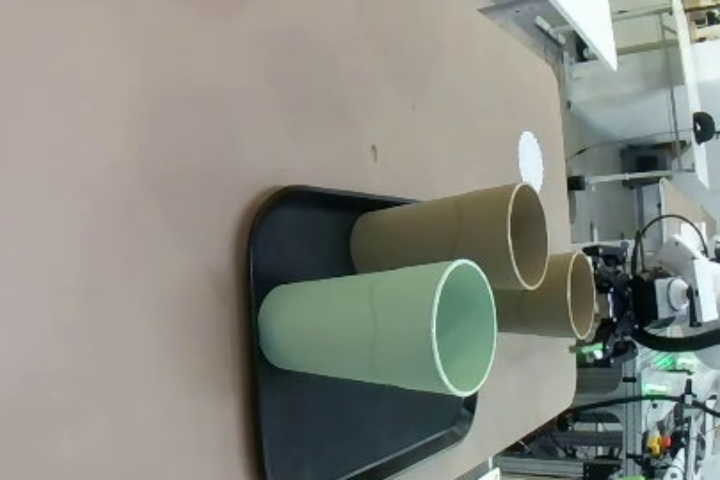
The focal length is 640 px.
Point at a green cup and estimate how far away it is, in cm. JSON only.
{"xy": [376, 329], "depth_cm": 39.7}
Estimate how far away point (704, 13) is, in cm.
403.0
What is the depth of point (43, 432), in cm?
31.3
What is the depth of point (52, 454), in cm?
31.7
